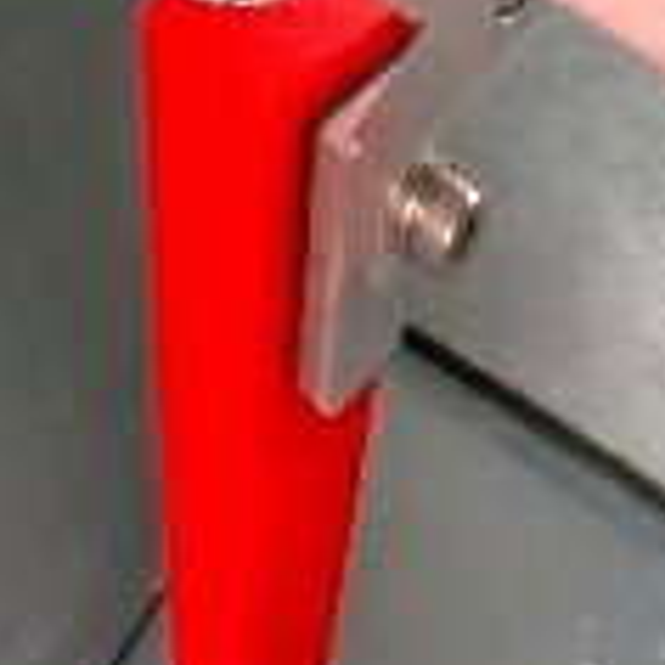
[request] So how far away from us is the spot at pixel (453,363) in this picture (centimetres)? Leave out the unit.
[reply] 30.4
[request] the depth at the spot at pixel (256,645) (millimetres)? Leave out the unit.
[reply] 194
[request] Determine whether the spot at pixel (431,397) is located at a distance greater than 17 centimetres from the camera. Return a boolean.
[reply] True
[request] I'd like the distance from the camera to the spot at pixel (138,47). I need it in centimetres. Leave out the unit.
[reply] 25.0
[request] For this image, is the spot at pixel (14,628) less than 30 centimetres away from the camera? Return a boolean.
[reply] True
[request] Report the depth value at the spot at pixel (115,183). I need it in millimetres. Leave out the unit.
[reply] 240
